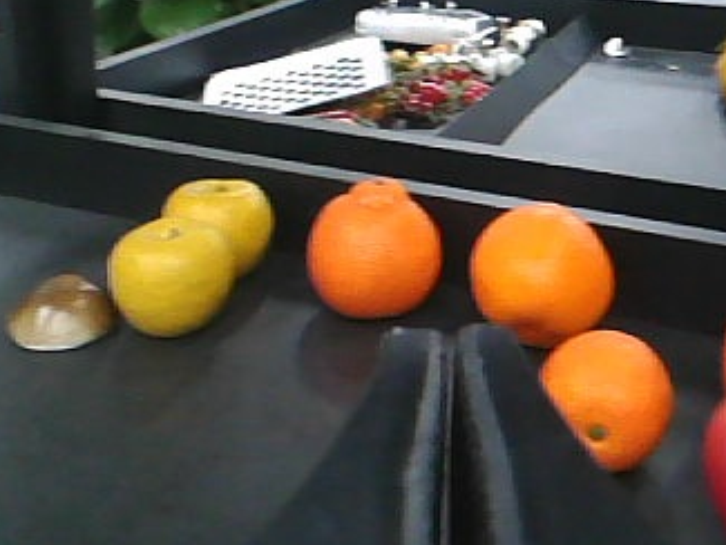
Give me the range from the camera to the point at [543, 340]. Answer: 71.8 centimetres
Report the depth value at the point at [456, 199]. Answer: 80.1 centimetres
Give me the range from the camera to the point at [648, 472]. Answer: 60.8 centimetres
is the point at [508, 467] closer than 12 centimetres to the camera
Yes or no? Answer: yes
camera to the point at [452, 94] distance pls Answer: 121.3 centimetres
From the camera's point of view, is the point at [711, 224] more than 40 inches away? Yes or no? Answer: no
